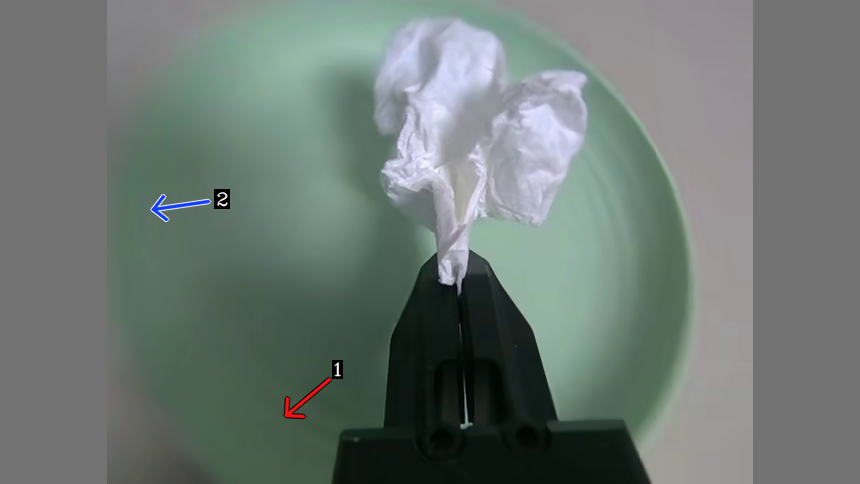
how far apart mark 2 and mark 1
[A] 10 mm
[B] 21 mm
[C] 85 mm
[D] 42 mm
C
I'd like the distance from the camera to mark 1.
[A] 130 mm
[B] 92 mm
A
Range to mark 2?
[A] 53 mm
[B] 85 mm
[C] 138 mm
C
